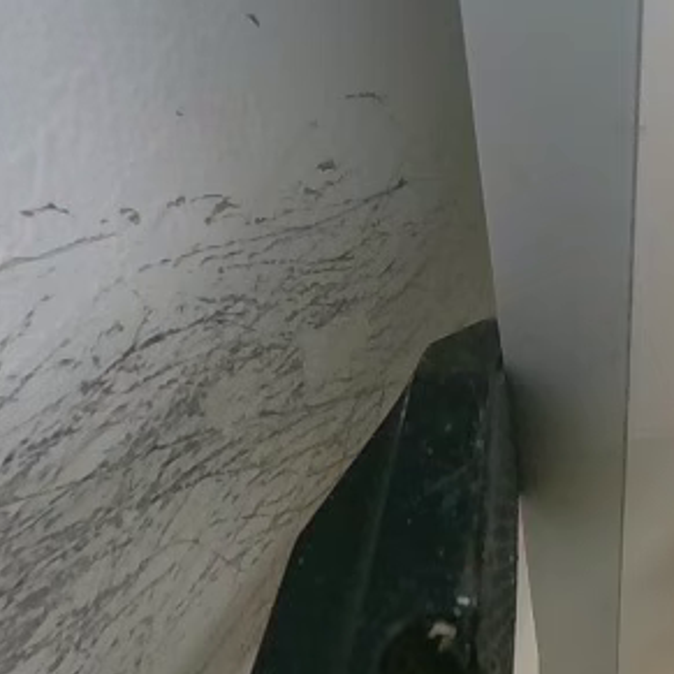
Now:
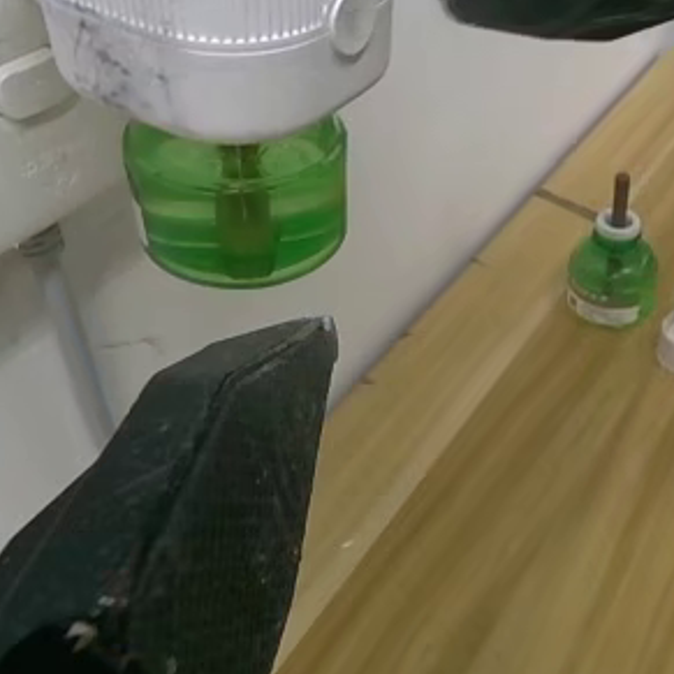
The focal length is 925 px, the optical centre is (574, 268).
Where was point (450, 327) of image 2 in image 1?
hidden
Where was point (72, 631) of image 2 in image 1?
on the gripper
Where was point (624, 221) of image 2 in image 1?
out of view
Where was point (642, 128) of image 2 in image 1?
out of view
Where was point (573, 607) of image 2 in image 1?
out of view
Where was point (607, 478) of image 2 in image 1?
out of view
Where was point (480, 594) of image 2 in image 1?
out of view
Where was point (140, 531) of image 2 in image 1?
on the gripper
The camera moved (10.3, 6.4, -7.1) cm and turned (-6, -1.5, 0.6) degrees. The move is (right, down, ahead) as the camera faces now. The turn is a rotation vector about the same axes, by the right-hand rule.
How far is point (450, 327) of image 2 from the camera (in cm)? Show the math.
Same point in image 1: hidden, so can't triangulate
Depth by eye ≈ 43.7 cm
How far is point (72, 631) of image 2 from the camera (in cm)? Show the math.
Same point in image 1: it moves with the camera, so can't triangulate
Depth by eye ≈ 5.6 cm
